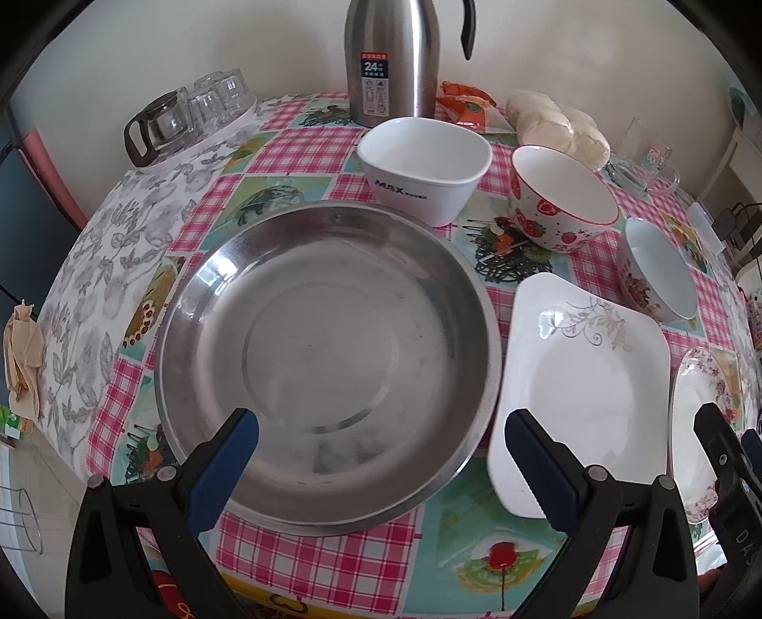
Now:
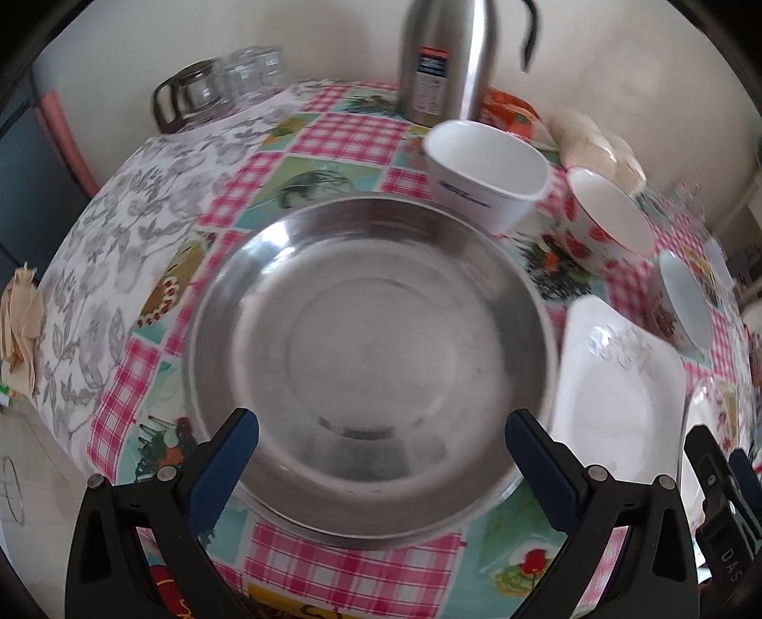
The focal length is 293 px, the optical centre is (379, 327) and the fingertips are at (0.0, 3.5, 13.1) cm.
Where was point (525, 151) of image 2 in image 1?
[465, 138]
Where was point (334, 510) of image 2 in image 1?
[286, 500]
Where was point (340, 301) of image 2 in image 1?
[288, 307]
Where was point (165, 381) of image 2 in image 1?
[147, 393]
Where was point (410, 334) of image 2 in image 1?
[353, 331]
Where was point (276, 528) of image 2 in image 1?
[240, 519]
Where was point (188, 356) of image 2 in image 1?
[158, 371]
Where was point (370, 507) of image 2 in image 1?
[320, 497]
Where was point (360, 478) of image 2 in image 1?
[310, 470]
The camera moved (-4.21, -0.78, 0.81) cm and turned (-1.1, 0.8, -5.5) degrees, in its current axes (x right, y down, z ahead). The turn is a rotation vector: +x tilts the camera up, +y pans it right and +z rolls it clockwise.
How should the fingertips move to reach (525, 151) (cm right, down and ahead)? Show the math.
Same point in image 1: (465, 138)
Lens distortion: too large to triangulate
Estimated depth ≈ 21.5 cm
Right of the camera ≈ 13.8 cm
Down from the camera ≈ -16.7 cm
Offset = (right, down, depth) − fingertips = (13.8, -16.7, 21.5) − (0.0, 3.5, 13.1) = (13.8, -20.2, 8.4) cm
Would the fingertips close on that exact spot? no
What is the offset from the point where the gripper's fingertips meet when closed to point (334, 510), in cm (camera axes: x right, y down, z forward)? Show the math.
Same point in image 1: (286, 500)
Lens distortion: too large to triangulate
Estimated depth ≈ 14.0 cm
Right of the camera ≈ -2.6 cm
Down from the camera ≈ 10.3 cm
Offset = (right, down, depth) − fingertips = (-2.6, 10.3, 14.0) − (0.0, 3.5, 13.1) = (-2.6, 6.8, 0.9) cm
Would the fingertips close on that exact spot? no
